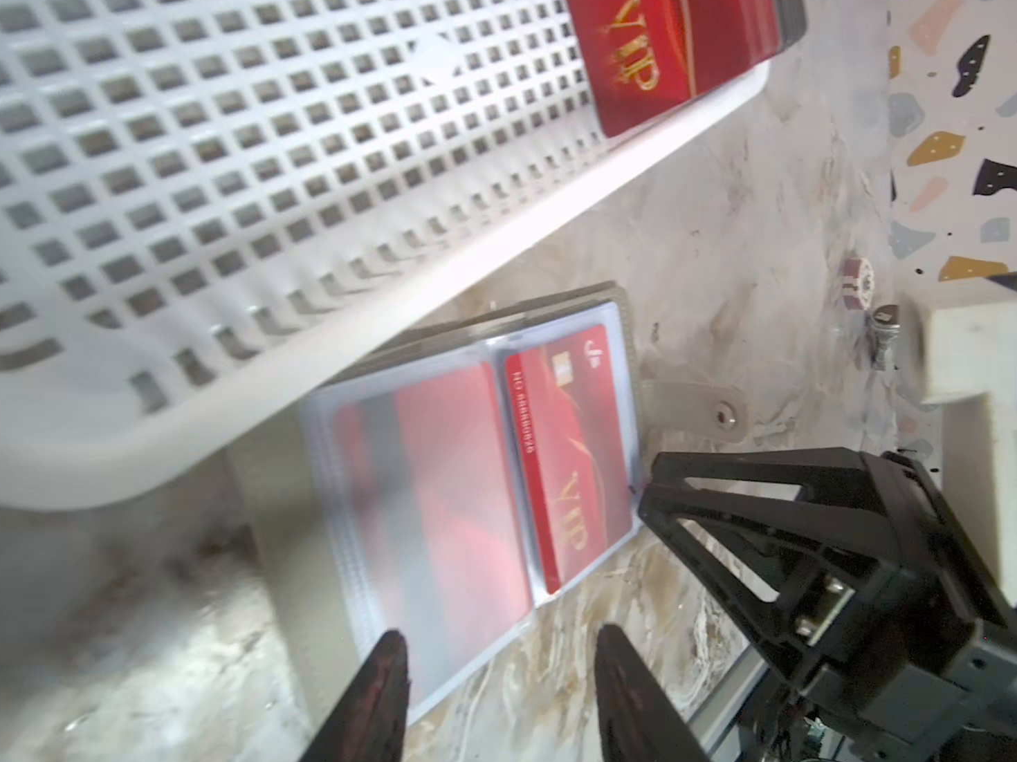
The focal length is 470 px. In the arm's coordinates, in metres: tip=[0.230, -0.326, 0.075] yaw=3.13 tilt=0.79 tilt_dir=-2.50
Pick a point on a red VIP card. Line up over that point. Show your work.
Red VIP card: at (558, 376)
Going straight down, the gripper lands at: (373, 559)
Error right in the image ≈ 0.073 m
Error up in the image ≈ 0.053 m
Image right, in the arm's axes = (cos(yaw), sin(yaw)) = (cos(3.13), sin(3.13)) = (-1.000, 0.012)
Image up, in the arm's axes = (-sin(yaw), cos(yaw)) = (-0.012, -1.000)
Move = error right × image right + error up × image up = 0.073 × (-1.000, 0.012) + 0.053 × (-0.012, -1.000) = (-0.074, -0.052) m
New position = tip + move = (0.230, -0.326) + (-0.074, -0.052) = (0.156, -0.378) m
Length of the move = √((-0.074)² + (-0.052)²) = 0.090 m
Lined up before moving (within 0.02 m)? 0.090 ≥ 0.02, so no
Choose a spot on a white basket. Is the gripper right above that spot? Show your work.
White basket: at (184, 171)
Going straight down, the gripper lands at: (373, 559)
Error right in the image ≈ -0.048 m
Error up in the image ≈ 0.097 m
Image right, in the arm's axes = (cos(yaw), sin(yaw)) = (cos(3.13), sin(3.13)) = (-1.000, 0.012)
Image up, in the arm's axes = (-sin(yaw), cos(yaw)) = (-0.012, -1.000)
Move = error right × image right + error up × image up = -0.048 × (-1.000, 0.012) + 0.097 × (-0.012, -1.000) = (0.047, -0.098) m
New position = tip + move = (0.230, -0.326) + (0.047, -0.098) = (0.277, -0.424) m
Length of the move = √(0.047² + (-0.098)²) = 0.109 m
Lined up (within 0.02 m)? 0.109 ≥ 0.02, so no
